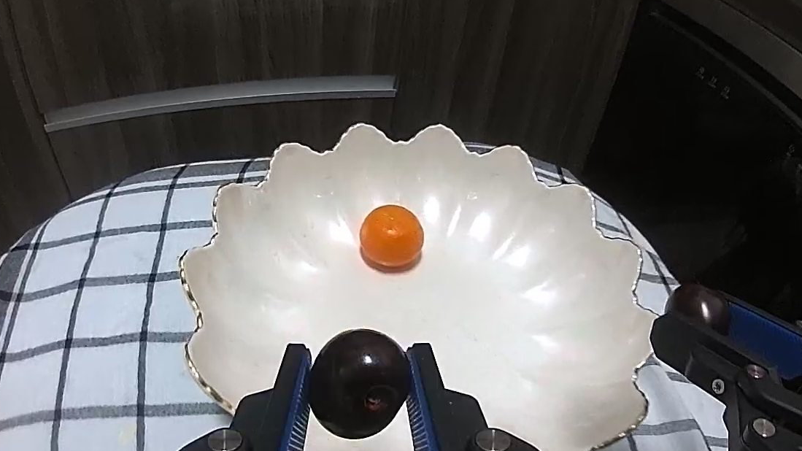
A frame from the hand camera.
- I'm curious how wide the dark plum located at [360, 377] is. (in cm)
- 2.5cm.
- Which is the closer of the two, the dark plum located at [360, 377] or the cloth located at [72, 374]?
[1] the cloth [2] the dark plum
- 2
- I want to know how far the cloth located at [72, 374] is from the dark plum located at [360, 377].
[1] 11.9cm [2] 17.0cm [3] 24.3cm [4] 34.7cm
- 3
